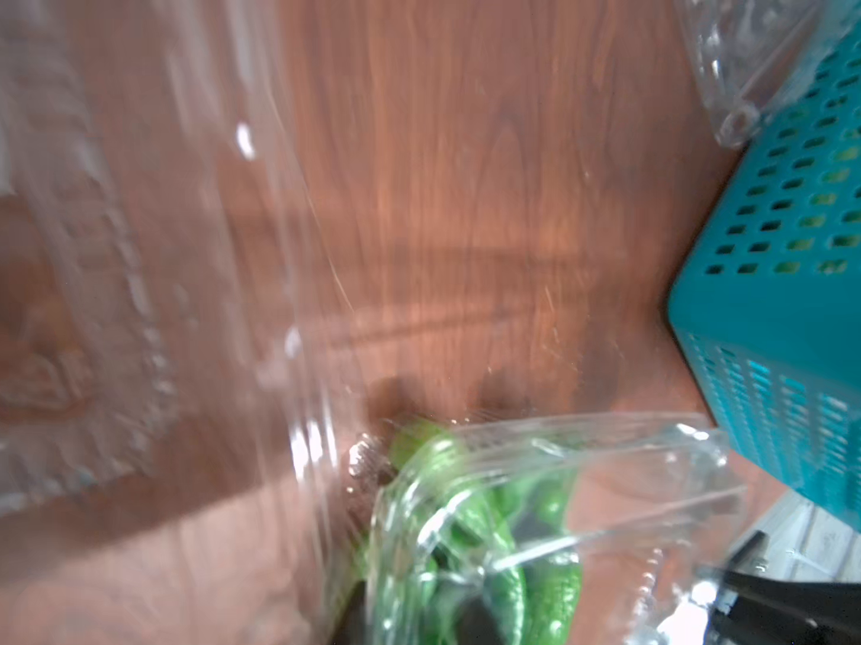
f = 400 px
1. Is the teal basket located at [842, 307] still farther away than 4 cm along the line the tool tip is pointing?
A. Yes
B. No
A.
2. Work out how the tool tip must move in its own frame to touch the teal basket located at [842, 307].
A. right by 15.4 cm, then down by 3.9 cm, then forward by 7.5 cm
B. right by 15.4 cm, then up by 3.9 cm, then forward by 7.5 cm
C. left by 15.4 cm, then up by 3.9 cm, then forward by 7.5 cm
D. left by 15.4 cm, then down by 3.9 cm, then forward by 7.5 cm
B.
